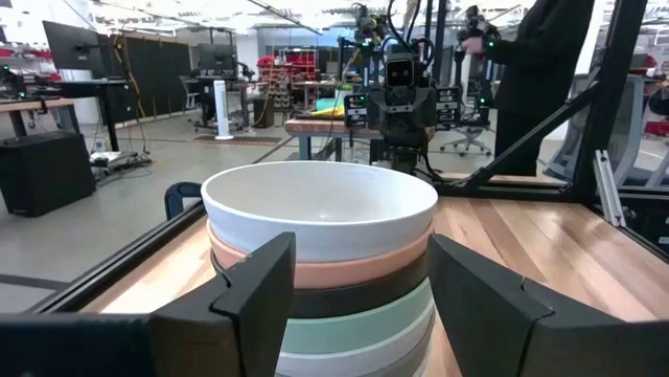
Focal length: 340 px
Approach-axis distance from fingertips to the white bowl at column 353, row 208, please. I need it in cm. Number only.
17.1
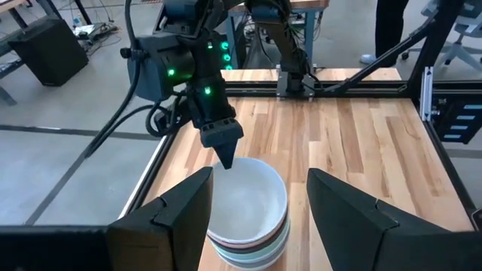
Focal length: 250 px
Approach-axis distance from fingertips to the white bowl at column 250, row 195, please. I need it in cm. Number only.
27.5
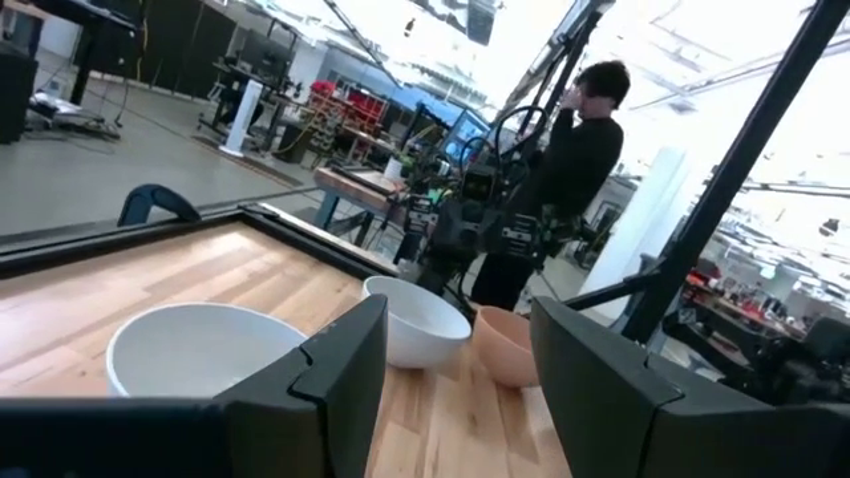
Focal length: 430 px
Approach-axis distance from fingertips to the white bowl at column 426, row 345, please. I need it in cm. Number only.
32.1
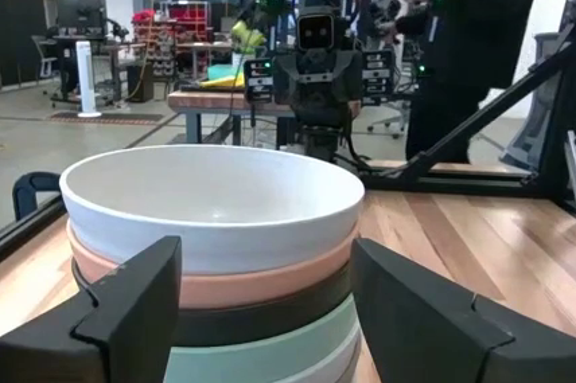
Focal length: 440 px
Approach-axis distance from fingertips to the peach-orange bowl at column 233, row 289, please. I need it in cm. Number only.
5.8
